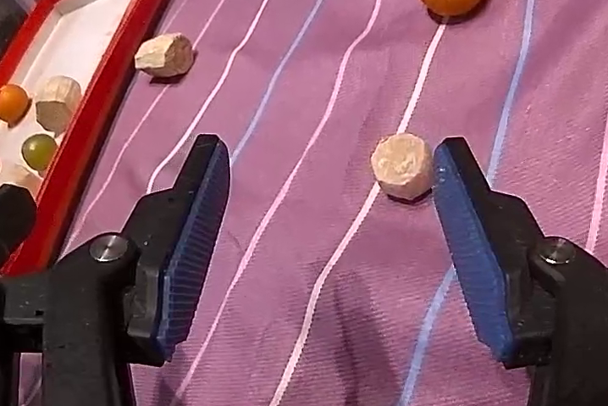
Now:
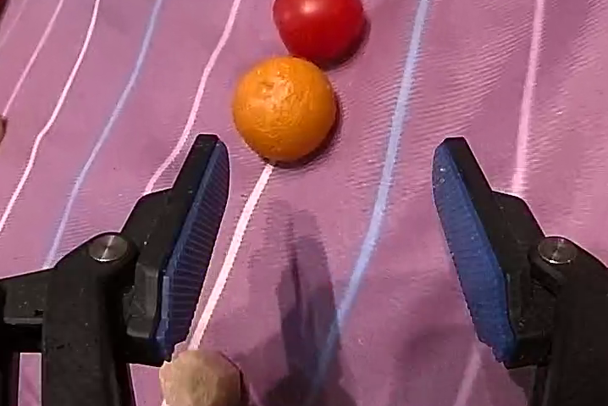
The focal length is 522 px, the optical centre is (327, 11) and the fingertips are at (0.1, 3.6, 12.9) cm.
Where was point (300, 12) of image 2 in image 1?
out of view
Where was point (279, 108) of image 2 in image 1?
out of view
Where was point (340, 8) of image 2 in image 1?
out of view
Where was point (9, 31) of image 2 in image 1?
out of view
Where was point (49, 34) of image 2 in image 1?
out of view
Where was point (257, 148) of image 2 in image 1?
[435, 6]
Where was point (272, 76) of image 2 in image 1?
out of view
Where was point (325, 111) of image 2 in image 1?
out of view
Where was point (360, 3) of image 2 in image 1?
out of view
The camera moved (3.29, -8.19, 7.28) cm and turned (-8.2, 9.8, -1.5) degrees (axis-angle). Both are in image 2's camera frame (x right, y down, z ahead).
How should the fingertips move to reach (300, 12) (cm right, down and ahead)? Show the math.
Same point in image 1: out of view, so can't triangulate
Depth ~ 18.4 cm
Right of the camera = (x - centre x) * depth / focal length = (300 - 327) * 18.4 / 522 = -1.0 cm
Down from the camera = (y - centre y) * depth / focal length = (12 - 11) * 18.4 / 522 = 0.0 cm
From the fingertips = (right, down, depth) - fingertips = (-1.0, 0.0, 18.4) - (0.1, 3.6, 12.9) = (-1.1, -3.6, 5.5) cm
Between the fingers? no
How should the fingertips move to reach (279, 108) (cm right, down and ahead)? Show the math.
Same point in image 1: out of view, so can't triangulate
Depth ~ 16.0 cm
Right of the camera = (x - centre x) * depth / focal length = (279 - 327) * 16.0 / 522 = -1.5 cm
Down from the camera = (y - centre y) * depth / focal length = (108 - 11) * 16.0 / 522 = 3.0 cm
From the fingertips = (right, down, depth) - fingertips = (-1.5, 3.0, 16.0) - (0.1, 3.6, 12.9) = (-1.6, -0.6, 3.1) cm
Between the fingers? no
